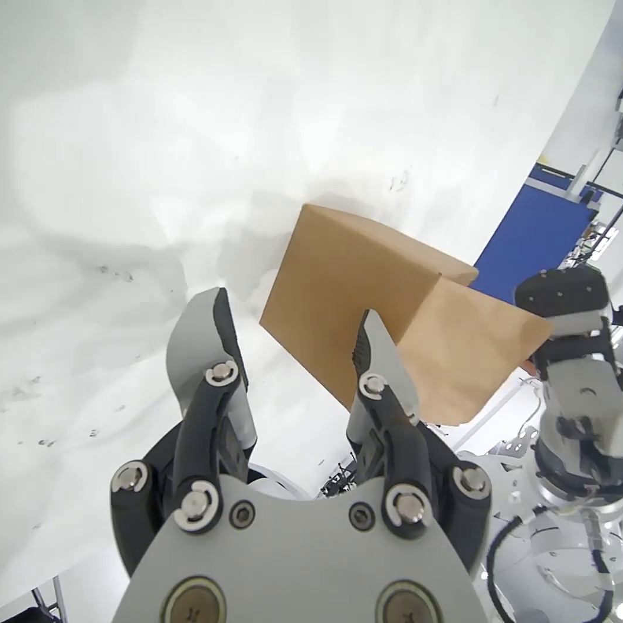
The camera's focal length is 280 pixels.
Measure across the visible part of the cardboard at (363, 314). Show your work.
Real span ≈ 14.1 cm
Opposite edges: (277, 274), (503, 381)
Span in the image = sqrt((503 - 277)^2 + (381 - 274)^2) = 250 px
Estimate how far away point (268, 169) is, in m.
0.125
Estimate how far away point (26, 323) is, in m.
0.092
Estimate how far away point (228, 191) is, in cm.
11.7
